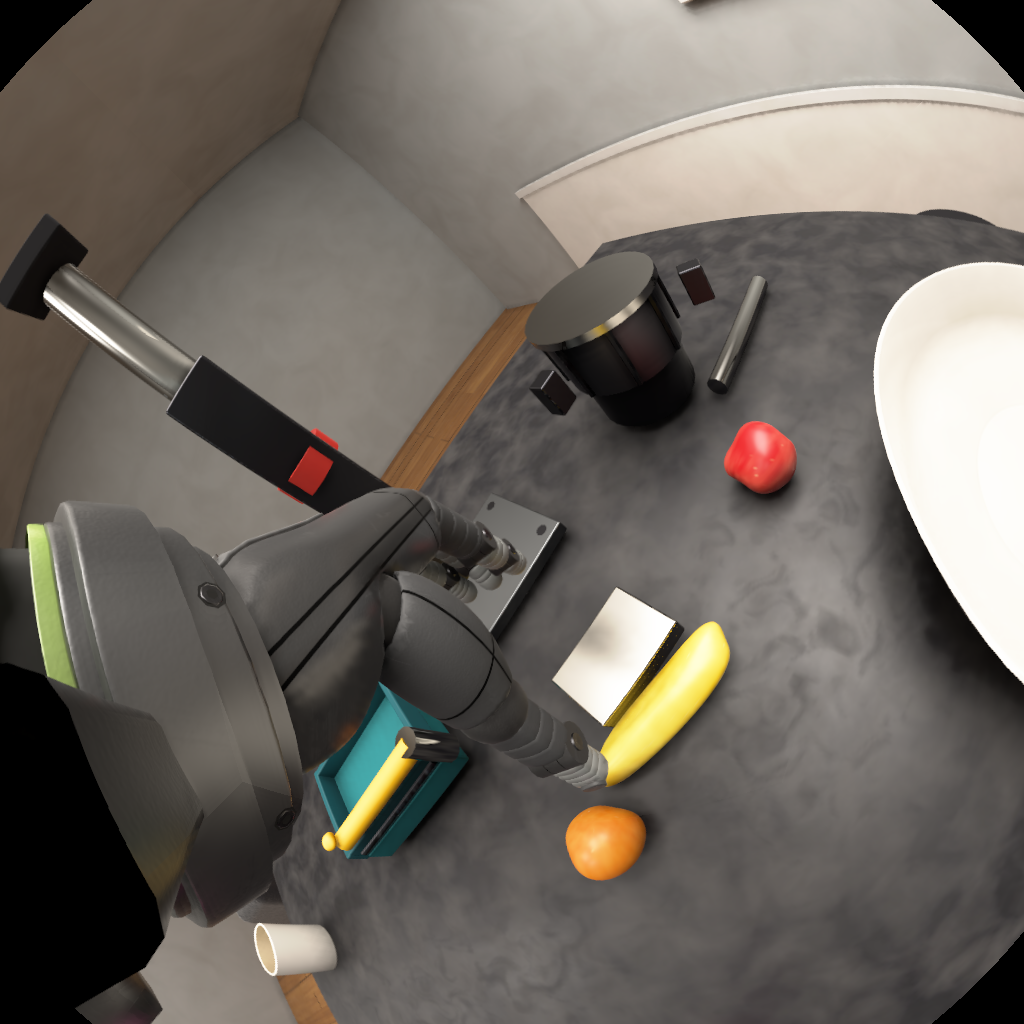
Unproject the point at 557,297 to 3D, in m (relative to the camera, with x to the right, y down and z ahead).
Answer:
(0.044, -0.207, 0.345)

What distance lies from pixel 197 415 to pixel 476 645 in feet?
0.596

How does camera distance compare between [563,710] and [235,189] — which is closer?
[563,710]

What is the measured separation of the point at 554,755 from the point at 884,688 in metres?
0.227

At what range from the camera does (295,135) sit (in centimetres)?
186.4

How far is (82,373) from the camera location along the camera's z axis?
1.556 metres

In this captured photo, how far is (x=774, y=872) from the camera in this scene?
13.2 centimetres

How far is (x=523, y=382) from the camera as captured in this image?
58.8cm

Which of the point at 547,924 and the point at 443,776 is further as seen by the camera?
the point at 443,776

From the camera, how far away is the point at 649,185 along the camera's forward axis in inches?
57.93

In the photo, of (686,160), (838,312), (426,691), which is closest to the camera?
(426,691)

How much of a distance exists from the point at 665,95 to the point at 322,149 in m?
2.754

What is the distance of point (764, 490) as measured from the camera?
251mm

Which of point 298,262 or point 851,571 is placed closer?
point 851,571

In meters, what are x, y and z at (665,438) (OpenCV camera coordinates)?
(0.149, -0.071, 0.363)

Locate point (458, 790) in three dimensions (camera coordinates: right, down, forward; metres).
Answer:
(-0.050, 0.260, 0.307)

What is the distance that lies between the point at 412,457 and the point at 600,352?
9.595ft

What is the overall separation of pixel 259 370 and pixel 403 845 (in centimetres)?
314.5

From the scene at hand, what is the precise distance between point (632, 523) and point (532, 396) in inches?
11.14

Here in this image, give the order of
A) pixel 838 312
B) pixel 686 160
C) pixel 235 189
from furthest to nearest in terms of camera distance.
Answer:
pixel 235 189
pixel 686 160
pixel 838 312

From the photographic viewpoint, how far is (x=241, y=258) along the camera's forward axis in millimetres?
2081

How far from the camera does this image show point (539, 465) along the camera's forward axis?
0.465m

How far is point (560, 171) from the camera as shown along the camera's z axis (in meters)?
1.651
